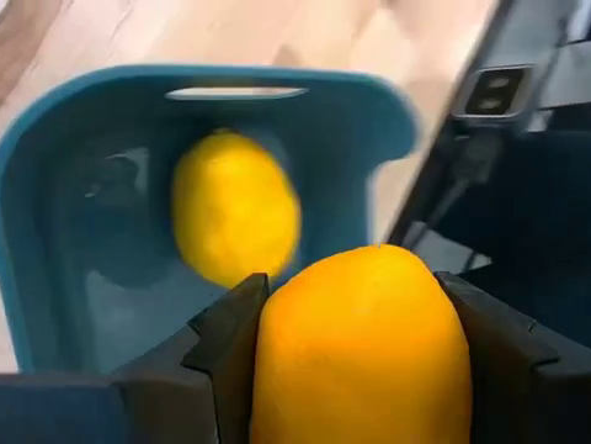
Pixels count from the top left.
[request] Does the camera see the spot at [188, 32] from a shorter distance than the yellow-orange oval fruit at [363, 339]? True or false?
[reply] False.
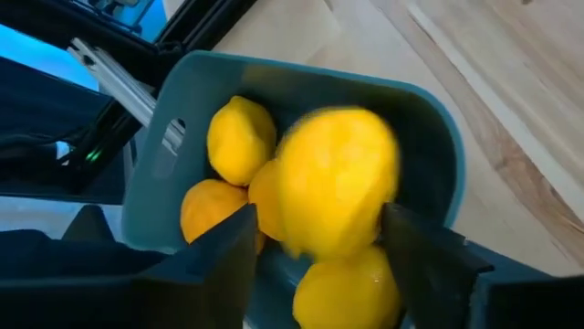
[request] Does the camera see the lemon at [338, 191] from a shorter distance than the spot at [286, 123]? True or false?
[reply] True.
